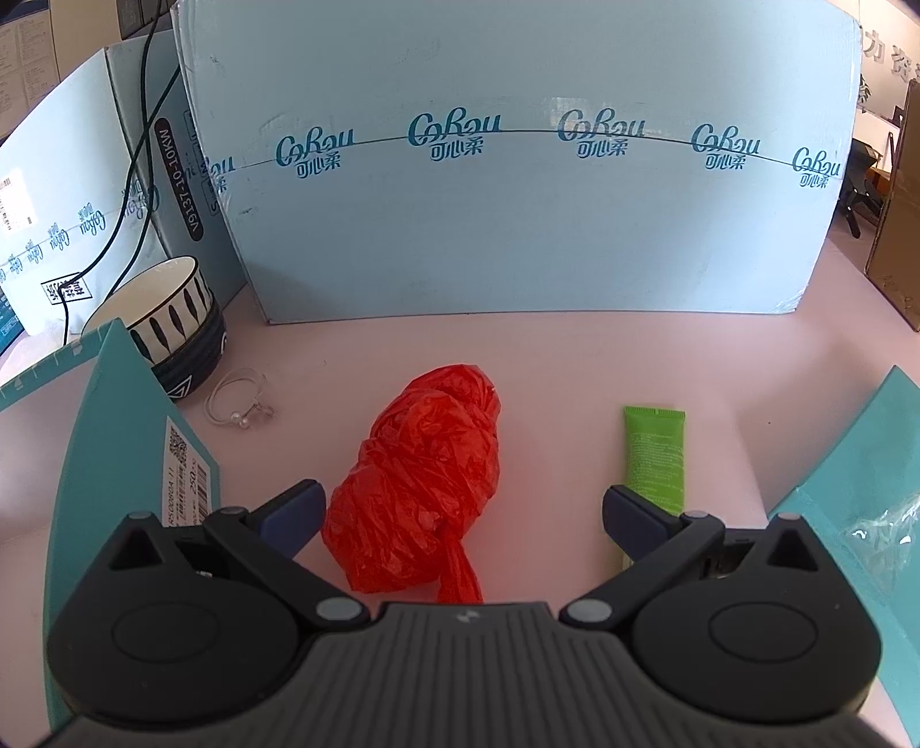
What's the minimum gripper opening that fits around the red plastic bag? Tell me briefly. Roughly 60 millimeters.
Estimate the camera's range to the red plastic bag. Tell me briefly. Approximately 161 millimeters.
